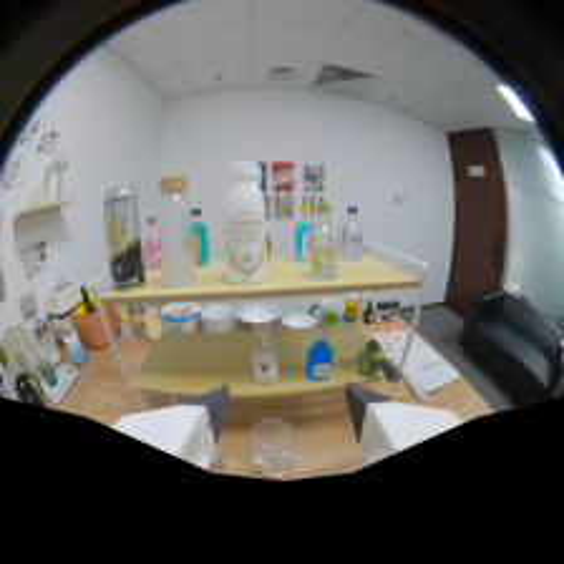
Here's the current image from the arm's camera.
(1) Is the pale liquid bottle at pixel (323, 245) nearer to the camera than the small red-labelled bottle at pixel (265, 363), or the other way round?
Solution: The pale liquid bottle
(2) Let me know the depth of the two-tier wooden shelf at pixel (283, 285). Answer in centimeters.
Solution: 26.4 cm
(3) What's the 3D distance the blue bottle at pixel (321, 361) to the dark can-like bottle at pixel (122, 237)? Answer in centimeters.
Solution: 33.4 cm
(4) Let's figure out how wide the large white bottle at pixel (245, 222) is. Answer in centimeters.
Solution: 4.7 cm
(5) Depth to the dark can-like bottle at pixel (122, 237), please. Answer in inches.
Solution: 8.9 in
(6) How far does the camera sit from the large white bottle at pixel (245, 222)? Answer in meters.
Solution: 0.242 m
